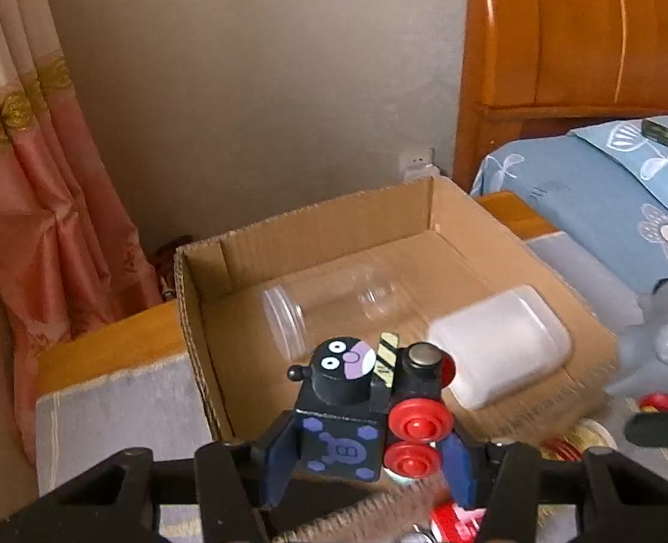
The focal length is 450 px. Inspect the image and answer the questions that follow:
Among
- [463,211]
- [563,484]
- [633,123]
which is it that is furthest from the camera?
[633,123]

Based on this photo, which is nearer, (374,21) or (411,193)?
(411,193)

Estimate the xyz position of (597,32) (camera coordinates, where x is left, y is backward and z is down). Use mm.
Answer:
(-522, -710, -510)

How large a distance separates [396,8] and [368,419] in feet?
2.85

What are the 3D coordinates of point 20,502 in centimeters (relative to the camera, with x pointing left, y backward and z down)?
(44.7, -44.8, 30.1)

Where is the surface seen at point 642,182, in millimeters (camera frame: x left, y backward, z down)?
(-557, -672, -178)

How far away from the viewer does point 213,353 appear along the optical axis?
1.116 ft

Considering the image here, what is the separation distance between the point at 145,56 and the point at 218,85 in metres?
0.15

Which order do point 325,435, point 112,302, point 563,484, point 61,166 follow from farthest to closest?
point 112,302 → point 61,166 → point 325,435 → point 563,484

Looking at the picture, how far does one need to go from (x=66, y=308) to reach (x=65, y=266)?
0.06 meters

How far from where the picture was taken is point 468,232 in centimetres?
38.7

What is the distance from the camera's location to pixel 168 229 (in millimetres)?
926

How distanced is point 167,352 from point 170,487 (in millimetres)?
295

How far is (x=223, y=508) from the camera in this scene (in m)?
0.07

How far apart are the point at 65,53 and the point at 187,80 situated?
0.24 meters

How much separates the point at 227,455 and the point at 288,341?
0.22 m

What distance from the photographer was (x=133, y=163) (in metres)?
0.81

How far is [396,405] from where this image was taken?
120 millimetres

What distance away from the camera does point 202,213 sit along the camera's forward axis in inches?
36.71

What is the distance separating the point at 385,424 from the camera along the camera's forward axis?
4.72 inches

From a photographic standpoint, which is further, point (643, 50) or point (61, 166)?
point (643, 50)

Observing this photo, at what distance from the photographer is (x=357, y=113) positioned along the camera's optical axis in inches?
35.63

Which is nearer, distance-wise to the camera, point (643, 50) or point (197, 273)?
point (197, 273)
